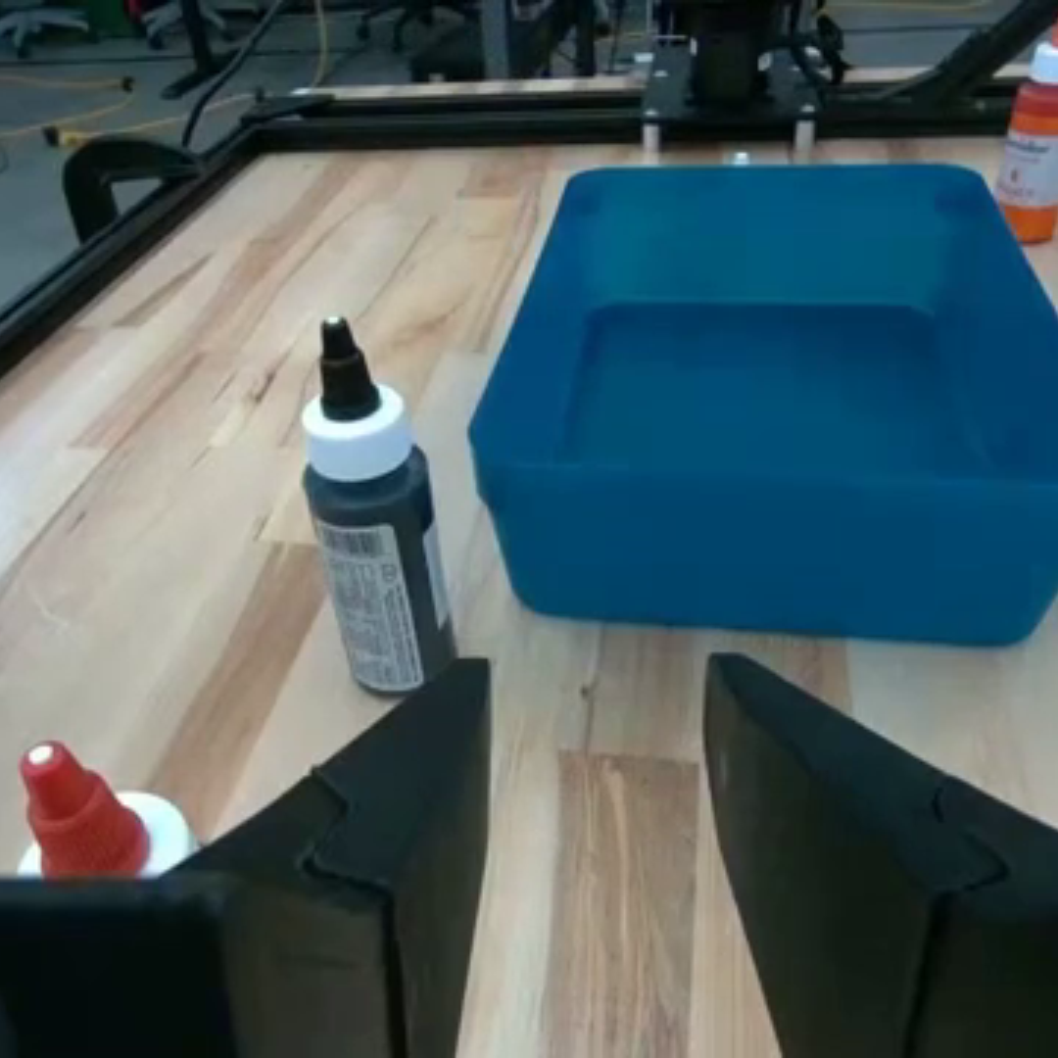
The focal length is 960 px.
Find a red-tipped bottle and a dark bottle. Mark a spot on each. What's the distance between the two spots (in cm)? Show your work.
Red-tipped bottle: pixel (110, 836), depth ≈ 13.9 cm
Dark bottle: pixel (365, 480), depth ≈ 25.2 cm
Offset in the image plane ≈ 6.2 cm
Depth offset = 25.2 - 13.9 = 11.3 cm
Straight-line distance = √(offset in the image plane² + depth offset²) = √(6.2² + 11.3²) = 12.9 cm
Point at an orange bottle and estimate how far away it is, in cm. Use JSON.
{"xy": [1056, 98], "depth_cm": 47.5}
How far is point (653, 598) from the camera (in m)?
0.309
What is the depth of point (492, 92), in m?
0.779
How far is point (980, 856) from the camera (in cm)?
6.1
